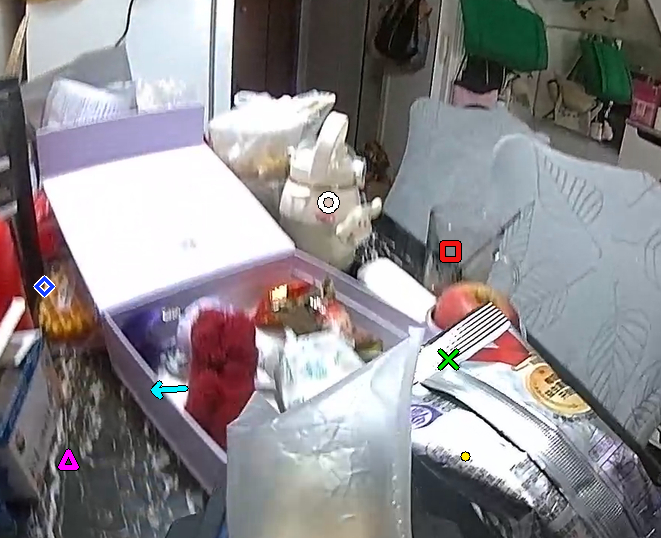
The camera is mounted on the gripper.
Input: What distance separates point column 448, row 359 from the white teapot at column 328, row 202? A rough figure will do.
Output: I get 16 in.
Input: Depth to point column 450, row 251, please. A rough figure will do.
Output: About 19 in from the camera.
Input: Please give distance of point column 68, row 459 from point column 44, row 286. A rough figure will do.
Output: 8 in or so.
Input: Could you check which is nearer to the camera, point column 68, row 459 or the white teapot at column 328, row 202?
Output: Should be point column 68, row 459.
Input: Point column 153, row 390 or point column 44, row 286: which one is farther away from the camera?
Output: It would be point column 44, row 286.
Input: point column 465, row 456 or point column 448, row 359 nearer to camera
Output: Point column 465, row 456 is closer to the camera.
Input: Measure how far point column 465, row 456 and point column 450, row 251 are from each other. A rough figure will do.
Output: That's roughly 16 in.
